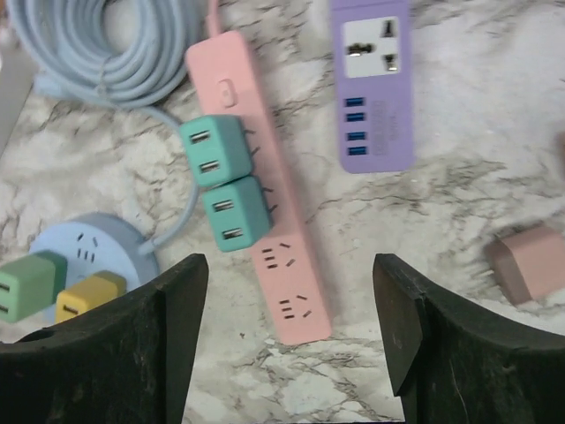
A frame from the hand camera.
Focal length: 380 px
The distance between the camera and the point at [64, 194] comes out to 348 millimetres.
Judging by eye, the point at [170, 283] is 112 millimetres from the camera.
The point at [453, 124] lies at a distance from the point at [393, 249] of about 101 millimetres.
Seen from the camera, the point at [393, 249] lies at a depth of 289 millimetres.
The point at [458, 368] sits 68 millimetres from the camera.
In this photo, of the point at [483, 375] and the point at [453, 124], the more distant one is the point at [453, 124].
